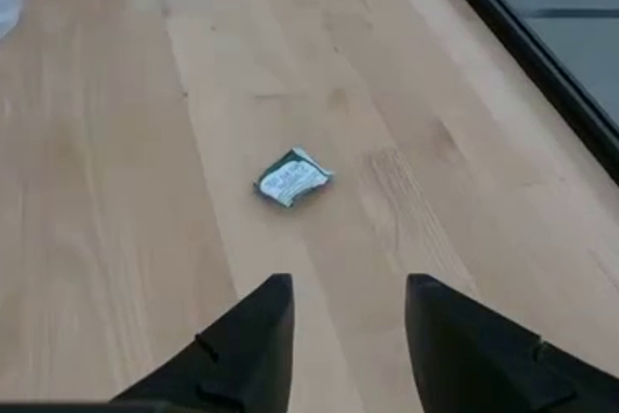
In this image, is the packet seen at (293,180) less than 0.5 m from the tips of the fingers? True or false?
True
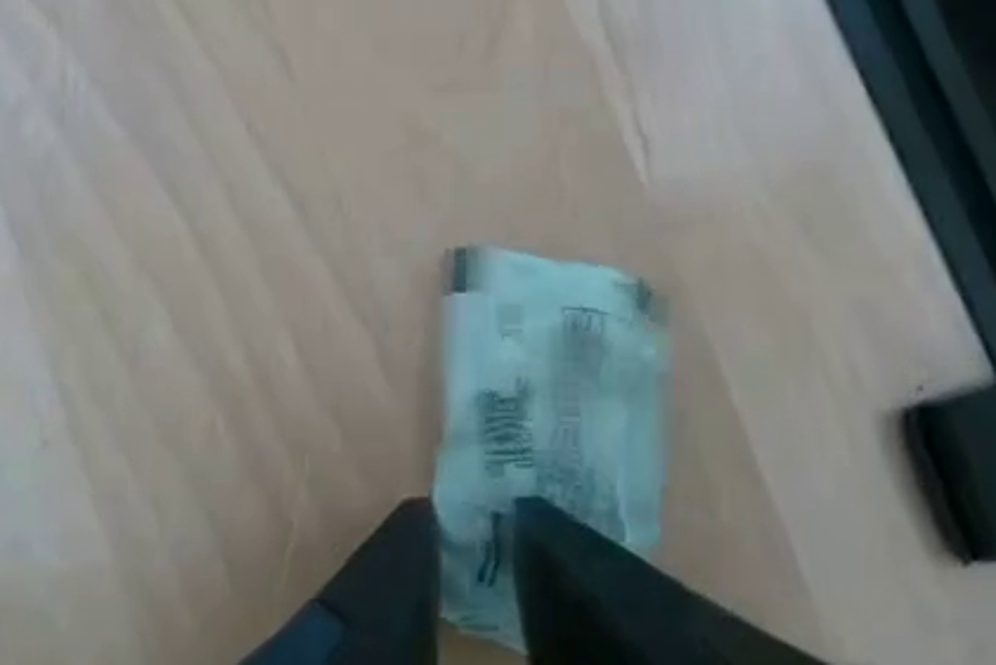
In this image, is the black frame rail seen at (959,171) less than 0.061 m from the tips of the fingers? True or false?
False
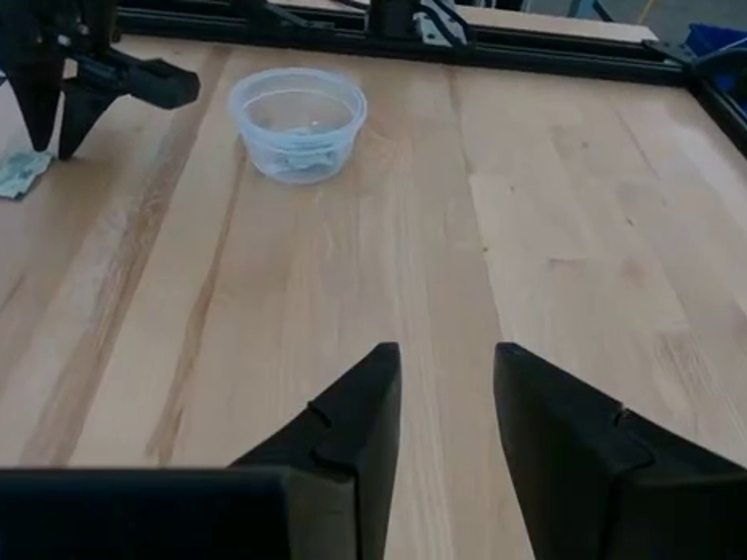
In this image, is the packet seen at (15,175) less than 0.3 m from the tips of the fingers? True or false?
False
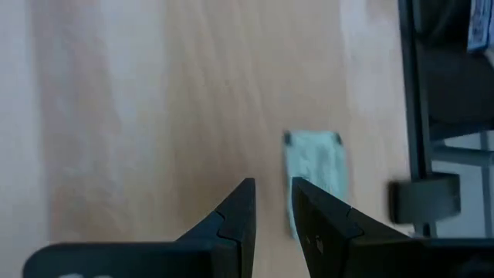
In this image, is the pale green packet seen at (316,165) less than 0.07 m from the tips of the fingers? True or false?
True
